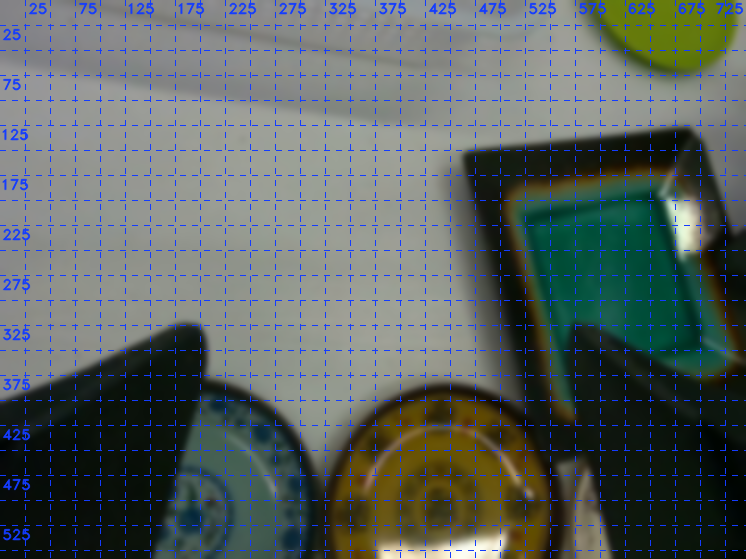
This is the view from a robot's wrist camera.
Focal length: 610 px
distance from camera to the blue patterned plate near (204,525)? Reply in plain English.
Maybe 0.319m.
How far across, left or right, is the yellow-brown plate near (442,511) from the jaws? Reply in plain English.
My estimate is 0.027m to the right.
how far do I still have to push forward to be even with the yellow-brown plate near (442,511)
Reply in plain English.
Close to 0.034m.
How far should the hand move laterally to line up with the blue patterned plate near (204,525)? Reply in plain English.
Approximately 0.102m to the left.
